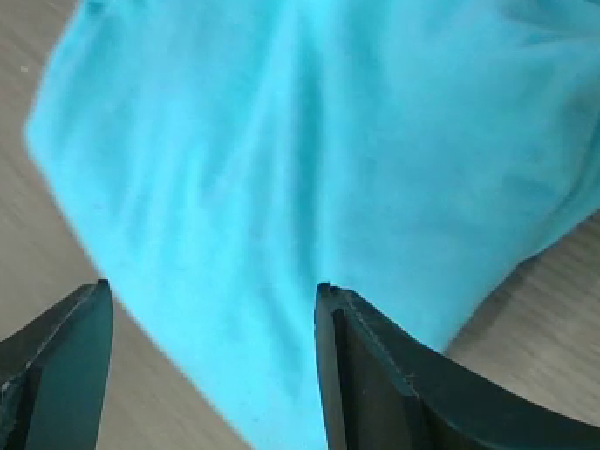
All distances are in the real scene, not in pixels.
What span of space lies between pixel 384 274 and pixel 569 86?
6.9cm

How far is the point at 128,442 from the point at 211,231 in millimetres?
166

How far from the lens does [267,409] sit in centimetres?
23.0

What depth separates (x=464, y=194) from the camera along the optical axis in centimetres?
18.2

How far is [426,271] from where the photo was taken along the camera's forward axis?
0.619ft

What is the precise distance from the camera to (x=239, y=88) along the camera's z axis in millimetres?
229

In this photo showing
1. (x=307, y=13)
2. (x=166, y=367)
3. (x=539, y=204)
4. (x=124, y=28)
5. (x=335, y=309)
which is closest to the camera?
(x=335, y=309)

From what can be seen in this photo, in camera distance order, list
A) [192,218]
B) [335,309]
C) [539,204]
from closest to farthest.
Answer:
[335,309]
[539,204]
[192,218]

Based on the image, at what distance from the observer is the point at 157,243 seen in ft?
0.814

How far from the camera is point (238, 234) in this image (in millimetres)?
219

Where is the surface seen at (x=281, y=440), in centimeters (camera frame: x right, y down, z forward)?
(-0.7, 7.3, 23.2)

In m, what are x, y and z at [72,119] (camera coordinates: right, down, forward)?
(-0.093, -0.043, 0.270)

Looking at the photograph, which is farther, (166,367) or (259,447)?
(166,367)

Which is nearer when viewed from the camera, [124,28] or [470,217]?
[470,217]

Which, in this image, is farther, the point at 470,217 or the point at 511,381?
the point at 511,381

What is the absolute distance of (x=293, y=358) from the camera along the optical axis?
219 mm

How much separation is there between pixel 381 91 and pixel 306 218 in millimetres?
44

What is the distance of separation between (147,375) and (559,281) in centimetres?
19.9

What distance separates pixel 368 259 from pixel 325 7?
7.4cm

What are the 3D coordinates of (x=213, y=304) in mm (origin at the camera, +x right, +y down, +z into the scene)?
(-30, 27, 232)

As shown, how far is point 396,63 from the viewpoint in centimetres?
19.3

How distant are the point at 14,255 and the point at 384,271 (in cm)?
27.5

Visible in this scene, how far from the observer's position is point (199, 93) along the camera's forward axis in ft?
0.779
